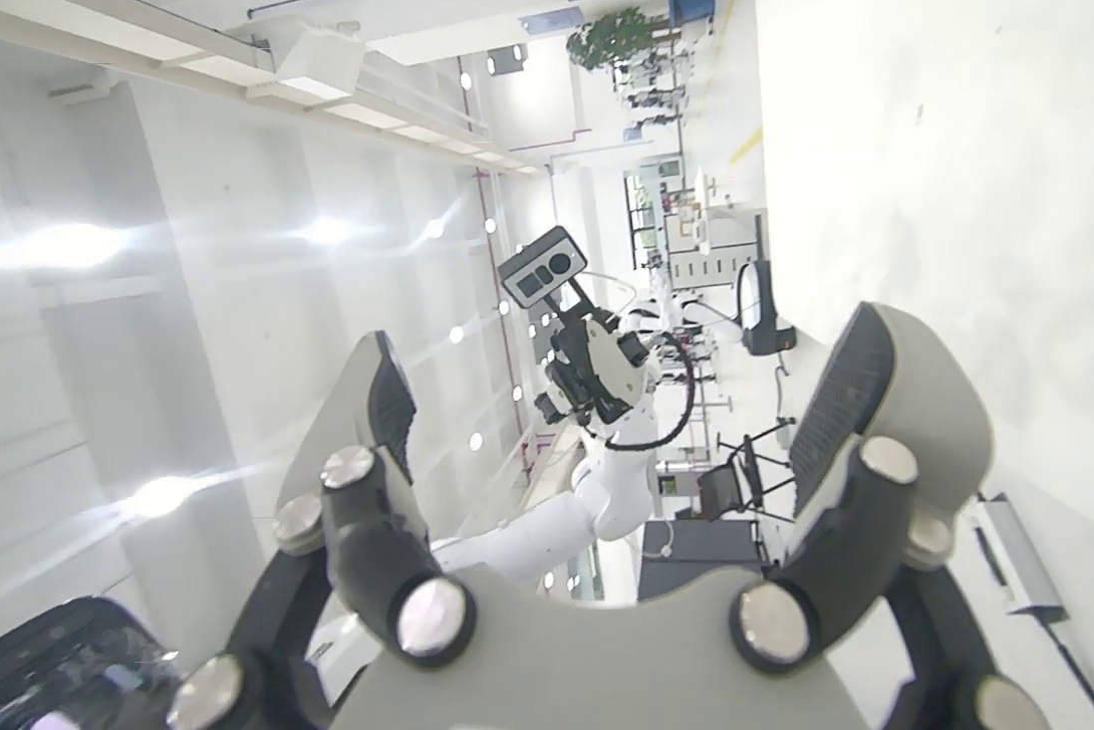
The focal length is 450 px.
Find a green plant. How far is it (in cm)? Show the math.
Pixel: (610, 39)
Edge pixels: (569, 53), (663, 20)
Apparent span = √((663 - 569)² + (53 - 20)²) = 100 px
True span ≈ 116.0 cm
Depth = focal length · true span / apparent span = 450 · 116.0 / 100 = 522.0 cm
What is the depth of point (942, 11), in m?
0.263
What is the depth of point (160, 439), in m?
4.025
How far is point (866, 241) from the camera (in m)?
0.387
